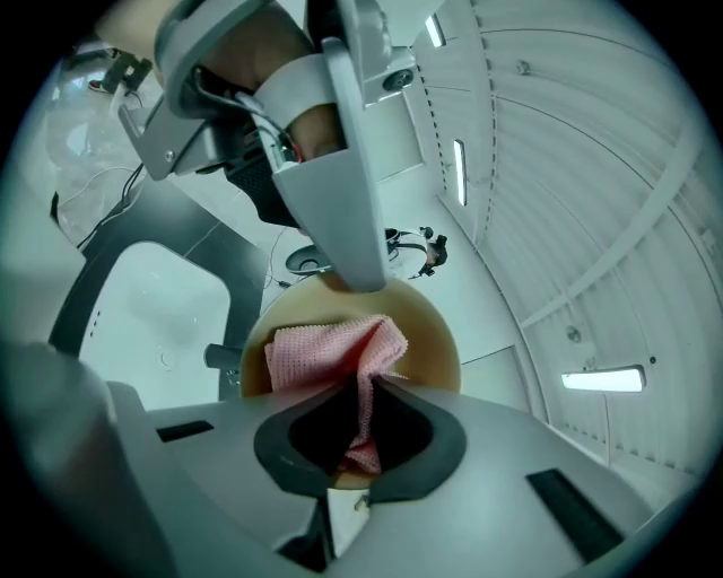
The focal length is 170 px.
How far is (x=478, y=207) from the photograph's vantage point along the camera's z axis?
2346 millimetres

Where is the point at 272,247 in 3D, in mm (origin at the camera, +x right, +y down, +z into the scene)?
(-1309, -583, 2194)

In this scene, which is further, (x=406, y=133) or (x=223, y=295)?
(x=406, y=133)

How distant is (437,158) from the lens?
323.6 cm

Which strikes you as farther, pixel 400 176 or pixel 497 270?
pixel 400 176

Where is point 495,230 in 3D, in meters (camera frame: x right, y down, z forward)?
(2.246, -1.013, 2.458)

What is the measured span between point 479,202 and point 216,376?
131.86 inches

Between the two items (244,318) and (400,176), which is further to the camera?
(400,176)

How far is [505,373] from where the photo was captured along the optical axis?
2281mm

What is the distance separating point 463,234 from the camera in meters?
3.404

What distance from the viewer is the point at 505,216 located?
202.4 cm

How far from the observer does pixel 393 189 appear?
3.883 m

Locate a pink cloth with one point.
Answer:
(322, 351)

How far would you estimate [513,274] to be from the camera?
92.37 inches

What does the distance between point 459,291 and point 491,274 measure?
2.494 ft

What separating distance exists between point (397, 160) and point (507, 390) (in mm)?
5156

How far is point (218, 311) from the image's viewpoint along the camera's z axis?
1.136ft

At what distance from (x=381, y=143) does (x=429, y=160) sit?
1.193 metres
